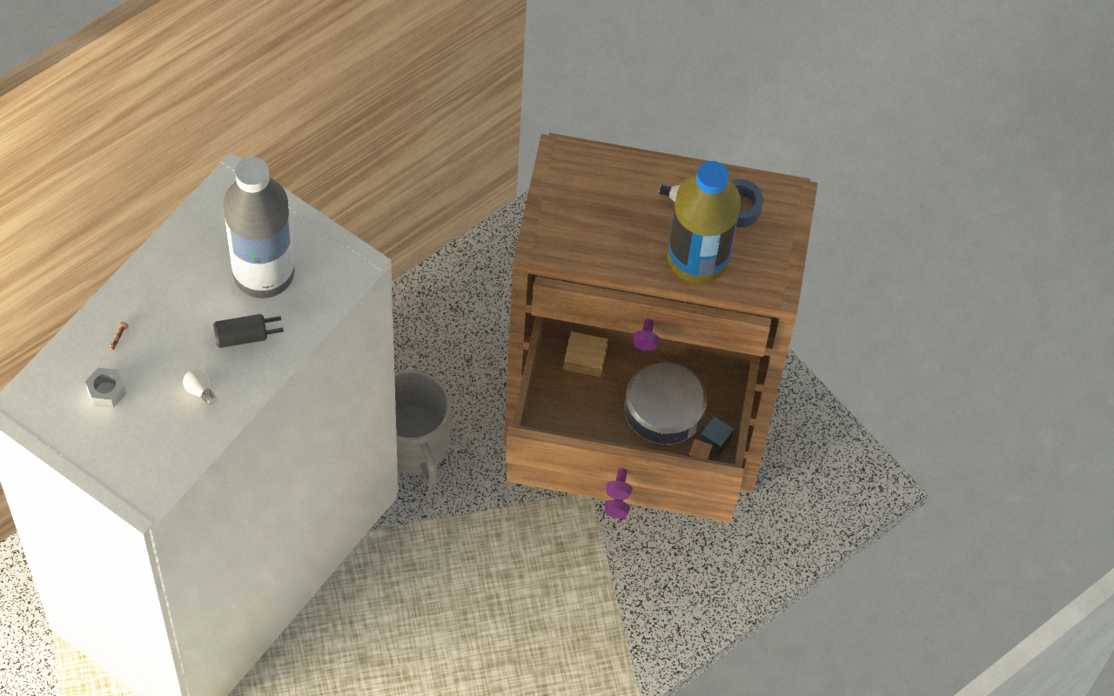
How far apart, point to point, are the block at [717, 435] and the nut at [101, 378]? (Unit: metres) No need to be exact. Tell me briefly.
Answer:
The block at [717, 435] and the nut at [101, 378] sit about 0.7 m from each other.
How far back from the lens is the nut at [101, 378]? (Unit: metres) No need to be exact. Tell me briefly.
Answer:
The camera sees the nut at [101, 378] at a depth of 2.5 m.
Depth to the plug at [244, 330], please. (Unit: metres) No need to be exact. Tell me briefly.
Answer:
The z-distance from the camera to the plug at [244, 330] is 2.5 m.
I'd like the distance from the camera to the block at [717, 435]. (Unit: metres) No need to be exact. Tell me briefly.
Answer:
The block at [717, 435] appears at a camera distance of 2.8 m.
